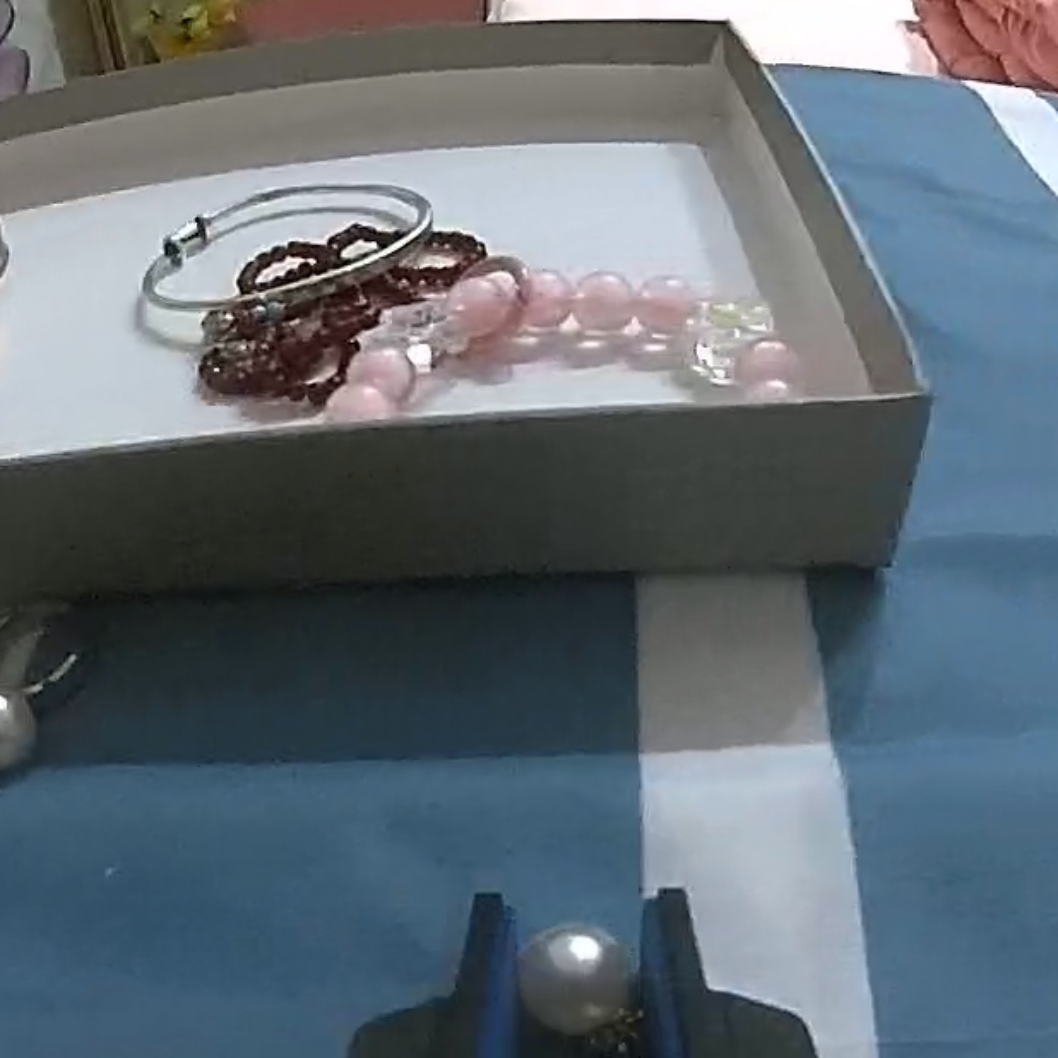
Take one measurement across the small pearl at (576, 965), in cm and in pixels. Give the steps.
True span ~ 1.3 cm
Edges: (576, 925), (576, 1036)
Span in pixels = 1036 - 925 = 111 px
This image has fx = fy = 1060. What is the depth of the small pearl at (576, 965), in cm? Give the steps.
Depth = focal length * true span / span in pixels = 1060 * 1.3 / 111 = 12.4 cm
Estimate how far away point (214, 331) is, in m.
0.21
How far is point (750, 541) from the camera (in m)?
0.16
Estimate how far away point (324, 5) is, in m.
1.57
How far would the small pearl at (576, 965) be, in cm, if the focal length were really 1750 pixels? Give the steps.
Depth = focal length * true span / span in pixels = 1750 * 1.3 / 111 = 20.5 cm
